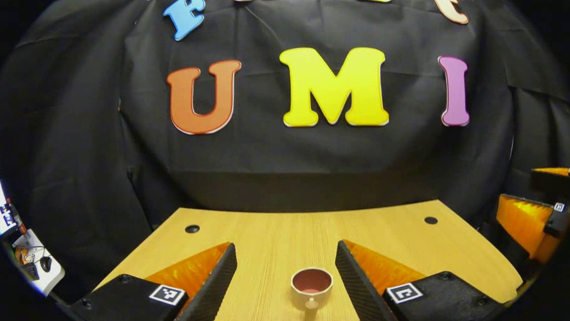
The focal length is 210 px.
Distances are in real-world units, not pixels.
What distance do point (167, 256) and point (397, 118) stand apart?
0.848m

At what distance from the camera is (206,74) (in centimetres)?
62.6

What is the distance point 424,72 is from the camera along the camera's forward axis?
0.505m

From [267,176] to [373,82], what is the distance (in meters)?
0.493

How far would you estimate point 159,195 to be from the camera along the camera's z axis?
2.410ft

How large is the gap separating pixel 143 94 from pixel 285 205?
2.436ft

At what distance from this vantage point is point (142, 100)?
61.8cm

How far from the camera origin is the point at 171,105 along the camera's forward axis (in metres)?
0.643

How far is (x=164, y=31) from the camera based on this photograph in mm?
595

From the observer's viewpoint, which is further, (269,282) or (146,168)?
(146,168)

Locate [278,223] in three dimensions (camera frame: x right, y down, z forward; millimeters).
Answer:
(-21, 237, 637)

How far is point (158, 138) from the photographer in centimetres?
65.6

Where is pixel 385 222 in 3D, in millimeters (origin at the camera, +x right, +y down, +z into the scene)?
(333, 233, 584)

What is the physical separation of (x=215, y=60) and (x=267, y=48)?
0.197 meters

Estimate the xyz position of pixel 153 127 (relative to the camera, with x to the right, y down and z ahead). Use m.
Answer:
(-0.505, -0.146, 0.644)

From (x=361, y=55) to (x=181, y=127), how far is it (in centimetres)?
67.6

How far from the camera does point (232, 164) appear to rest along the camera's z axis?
66.2 centimetres

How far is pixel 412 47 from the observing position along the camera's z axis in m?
0.497

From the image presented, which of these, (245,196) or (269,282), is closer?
(269,282)

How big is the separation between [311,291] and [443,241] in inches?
16.99

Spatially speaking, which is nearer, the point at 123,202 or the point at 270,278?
the point at 270,278
